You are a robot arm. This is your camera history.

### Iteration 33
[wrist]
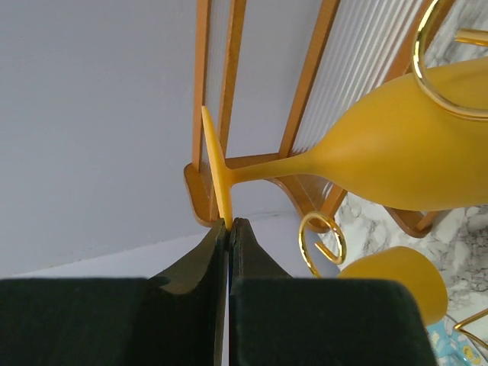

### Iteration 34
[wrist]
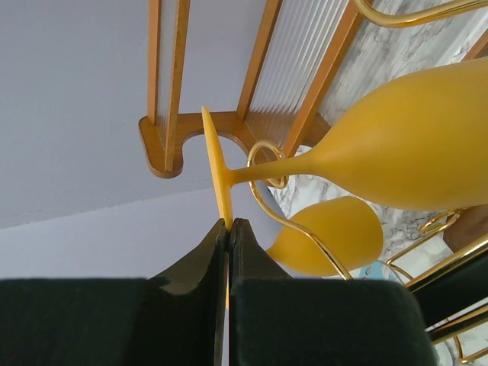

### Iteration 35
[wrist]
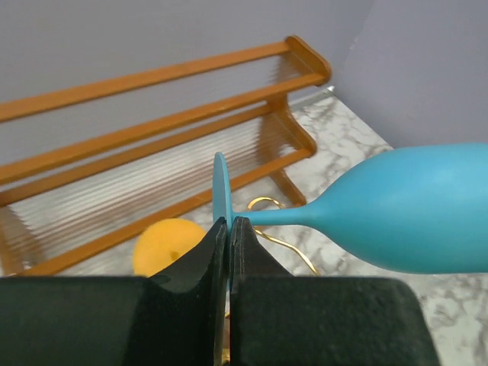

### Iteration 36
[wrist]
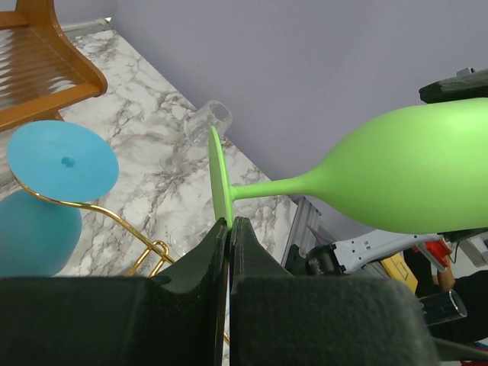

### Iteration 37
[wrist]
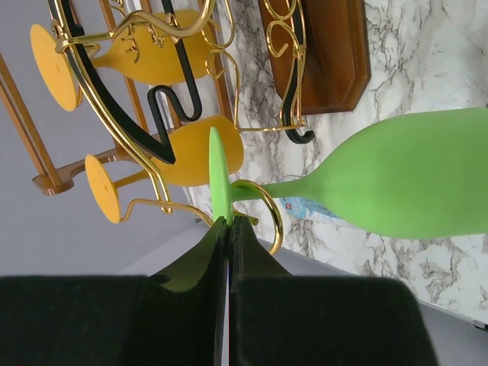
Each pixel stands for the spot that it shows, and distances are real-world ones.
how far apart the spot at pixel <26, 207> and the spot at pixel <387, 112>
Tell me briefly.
Just about 649 millimetres.
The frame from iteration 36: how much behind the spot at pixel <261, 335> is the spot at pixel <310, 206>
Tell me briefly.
Roughly 917 millimetres.
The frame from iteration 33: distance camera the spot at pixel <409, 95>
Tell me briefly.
Somewhere near 141 millimetres.
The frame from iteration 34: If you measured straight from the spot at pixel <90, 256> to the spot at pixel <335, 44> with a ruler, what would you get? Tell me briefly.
Straight line: 552 millimetres.
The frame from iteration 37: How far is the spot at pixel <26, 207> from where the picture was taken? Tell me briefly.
575 millimetres or so.
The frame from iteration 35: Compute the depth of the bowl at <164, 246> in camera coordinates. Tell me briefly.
281 millimetres or so.
